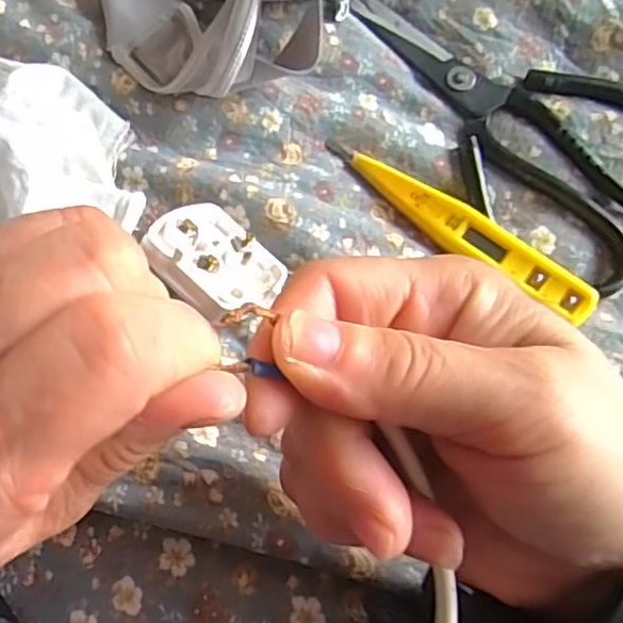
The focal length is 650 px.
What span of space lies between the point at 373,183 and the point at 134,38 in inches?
4.78

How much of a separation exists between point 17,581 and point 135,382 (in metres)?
0.152

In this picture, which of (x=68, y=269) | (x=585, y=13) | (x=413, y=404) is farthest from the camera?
(x=585, y=13)

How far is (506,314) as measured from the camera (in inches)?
6.29

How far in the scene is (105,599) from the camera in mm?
211

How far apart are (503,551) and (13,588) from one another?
0.543 ft

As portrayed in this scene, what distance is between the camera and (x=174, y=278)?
235 mm

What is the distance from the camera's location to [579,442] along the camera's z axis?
0.460 feet

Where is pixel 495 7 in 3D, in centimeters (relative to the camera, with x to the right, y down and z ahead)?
(8.1, -13.7, 31.5)

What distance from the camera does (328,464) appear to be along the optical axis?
149 mm

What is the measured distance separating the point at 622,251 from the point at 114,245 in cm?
23.6

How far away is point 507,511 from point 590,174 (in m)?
0.196

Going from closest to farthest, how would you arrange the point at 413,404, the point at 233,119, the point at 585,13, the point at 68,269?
the point at 68,269
the point at 413,404
the point at 233,119
the point at 585,13

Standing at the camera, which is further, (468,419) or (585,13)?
(585,13)

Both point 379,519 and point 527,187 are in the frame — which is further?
point 527,187

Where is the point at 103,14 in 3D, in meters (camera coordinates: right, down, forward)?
(-0.094, -0.130, 0.285)

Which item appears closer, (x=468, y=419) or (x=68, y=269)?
(x=68, y=269)

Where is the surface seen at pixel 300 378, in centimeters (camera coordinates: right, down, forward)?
(-0.3, 1.5, 14.0)

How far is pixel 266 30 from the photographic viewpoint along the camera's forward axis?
0.296 meters

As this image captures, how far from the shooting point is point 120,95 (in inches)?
11.05

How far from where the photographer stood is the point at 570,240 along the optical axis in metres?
0.290

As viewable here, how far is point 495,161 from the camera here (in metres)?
0.298

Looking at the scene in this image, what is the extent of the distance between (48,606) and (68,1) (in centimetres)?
25.9
